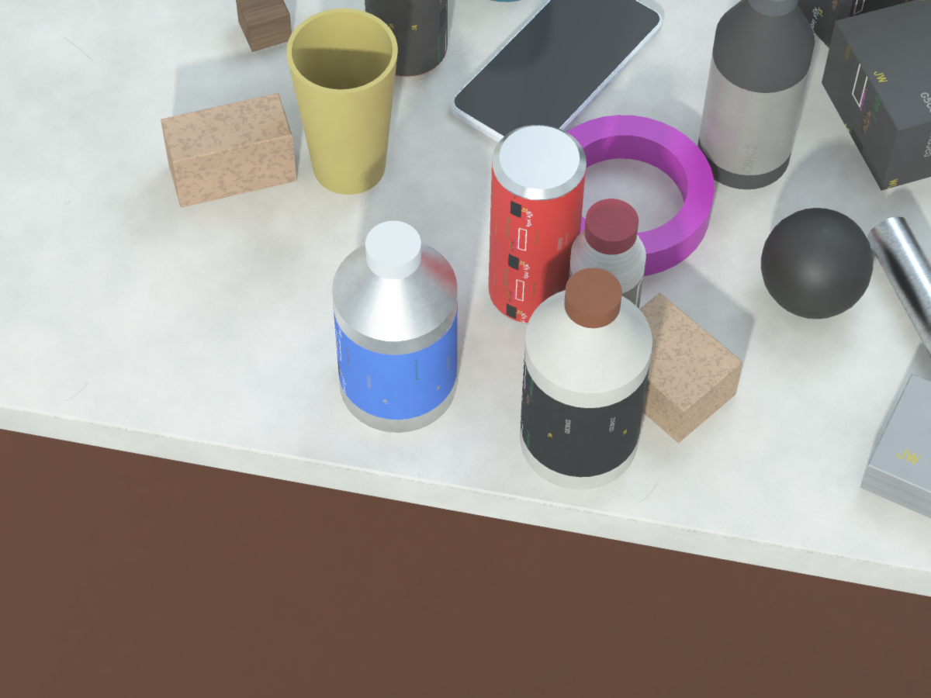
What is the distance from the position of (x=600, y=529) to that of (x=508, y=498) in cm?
5.8

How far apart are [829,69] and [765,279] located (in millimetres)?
181

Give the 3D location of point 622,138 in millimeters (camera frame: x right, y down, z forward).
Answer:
(99, -133, 1364)

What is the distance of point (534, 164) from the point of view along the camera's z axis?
1.210 metres

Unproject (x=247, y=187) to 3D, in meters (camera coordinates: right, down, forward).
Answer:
(-0.137, -0.102, 1.359)

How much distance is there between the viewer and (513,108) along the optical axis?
1392 millimetres

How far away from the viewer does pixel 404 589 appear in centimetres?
223.5

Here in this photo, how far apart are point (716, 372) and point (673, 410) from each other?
0.034 m

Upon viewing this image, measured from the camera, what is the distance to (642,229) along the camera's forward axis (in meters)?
1.351

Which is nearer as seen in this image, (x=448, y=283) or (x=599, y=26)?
(x=448, y=283)

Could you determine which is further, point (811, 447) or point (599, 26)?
point (599, 26)

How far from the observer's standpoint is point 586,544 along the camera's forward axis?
2.265 metres

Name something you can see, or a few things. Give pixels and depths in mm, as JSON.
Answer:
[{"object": "ball", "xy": [817, 263], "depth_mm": 1264}, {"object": "box", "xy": [230, 150], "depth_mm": 1324}]

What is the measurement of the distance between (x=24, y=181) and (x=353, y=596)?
0.949 m

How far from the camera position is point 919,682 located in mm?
2183

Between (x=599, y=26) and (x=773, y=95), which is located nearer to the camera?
(x=773, y=95)

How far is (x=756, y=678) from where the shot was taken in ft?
7.166

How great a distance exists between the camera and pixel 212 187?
1.349 m
